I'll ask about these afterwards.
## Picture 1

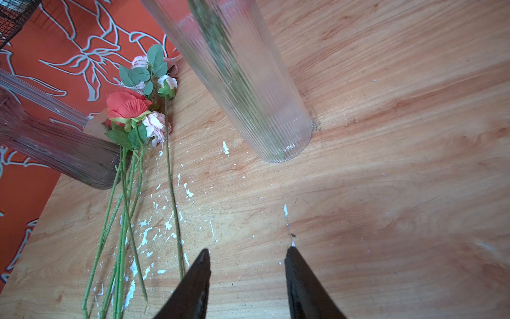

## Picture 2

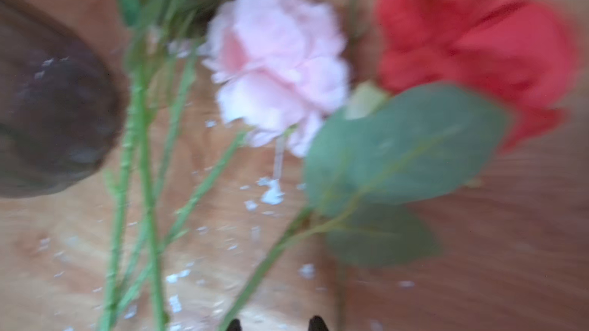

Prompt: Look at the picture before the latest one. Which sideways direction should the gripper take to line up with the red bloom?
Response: Left.

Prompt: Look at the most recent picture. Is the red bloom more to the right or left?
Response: Right.

